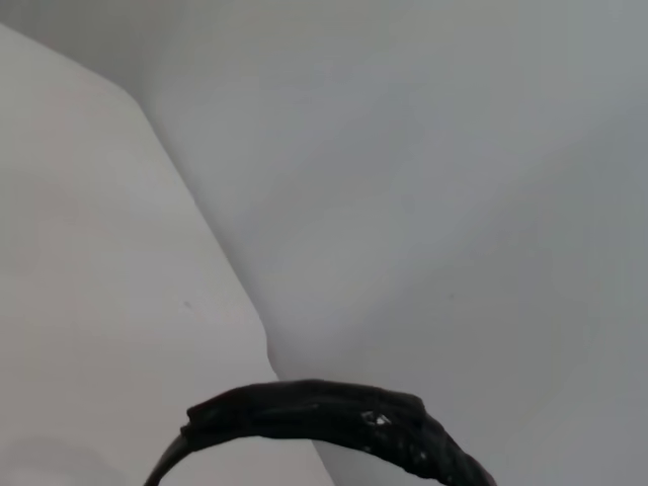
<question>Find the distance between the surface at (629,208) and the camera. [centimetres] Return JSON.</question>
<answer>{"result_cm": 42.0}</answer>
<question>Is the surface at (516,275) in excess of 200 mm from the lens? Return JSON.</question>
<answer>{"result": true}</answer>
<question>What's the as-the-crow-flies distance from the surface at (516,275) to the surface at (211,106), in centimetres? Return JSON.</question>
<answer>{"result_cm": 41.3}</answer>
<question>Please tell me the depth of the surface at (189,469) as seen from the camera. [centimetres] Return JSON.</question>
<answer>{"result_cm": 36.0}</answer>
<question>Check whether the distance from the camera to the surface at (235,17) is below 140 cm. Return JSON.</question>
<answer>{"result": true}</answer>
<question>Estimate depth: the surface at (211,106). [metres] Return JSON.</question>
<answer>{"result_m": 0.704}</answer>
